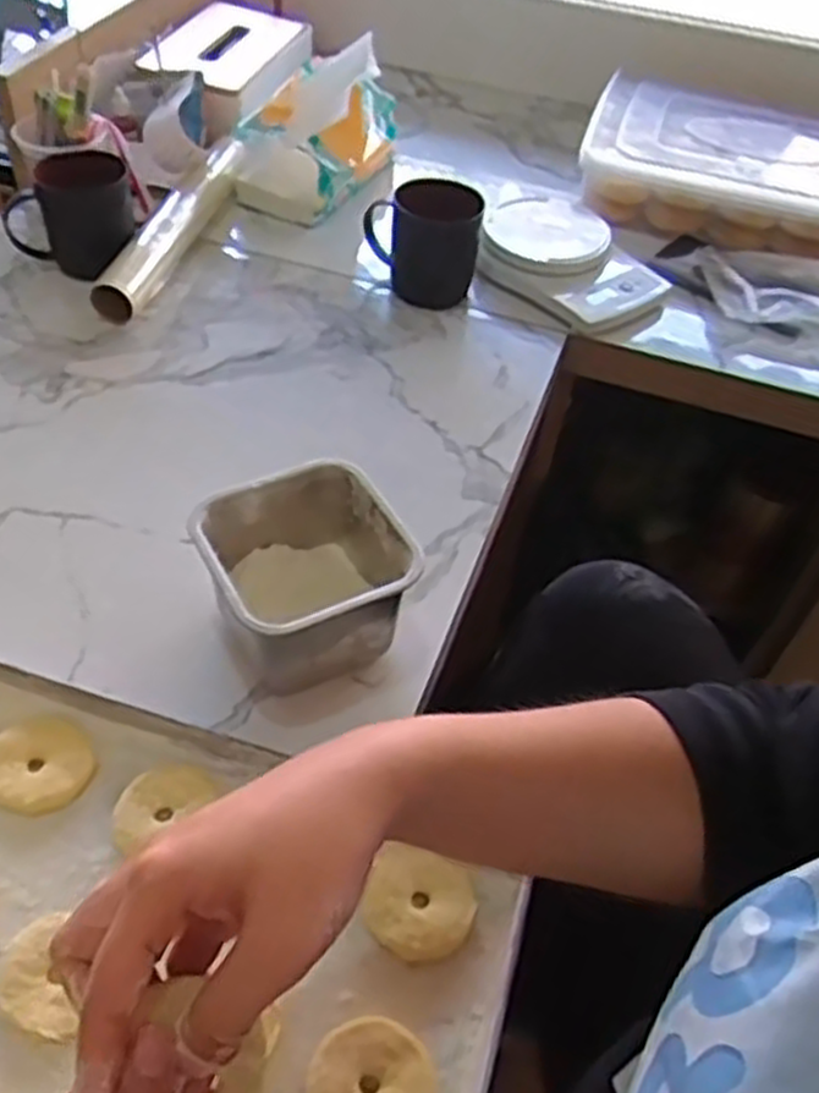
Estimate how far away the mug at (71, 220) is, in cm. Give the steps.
Edges: (2, 215), (134, 215)
Actual span ~ 12.6 cm
Span in the image = 134 - 2 = 132 px
Focal length ~ 920 px
Distance from the camera = focal length * actual span / span in the image = 920 * 12.6 / 132 = 87.8 cm
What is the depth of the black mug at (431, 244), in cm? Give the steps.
Edges: (423, 178), (423, 309)
Actual span ~ 12.4 cm
Span in the image = 309 - 178 = 131 px
Distance from the camera = focal length * actual span / span in the image = 920 * 12.4 / 131 = 87.1 cm
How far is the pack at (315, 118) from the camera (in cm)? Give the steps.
Edges: (236, 197), (379, 73)
Actual span ~ 20.6 cm
Span in the image = sqrt((379 - 236)**2 + (197 - 73)**2) = 189 px
Distance from the camera = focal length * actual span / span in the image = 920 * 20.6 / 189 = 100.3 cm
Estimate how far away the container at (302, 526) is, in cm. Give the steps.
Edges: (276, 474), (351, 672)
Actual span ~ 13.7 cm
Span in the image = sqrt((351 - 276)**2 + (672 - 474)**2) = 212 px
Distance from the camera = focal length * actual span / span in the image = 920 * 13.7 / 212 = 59.5 cm
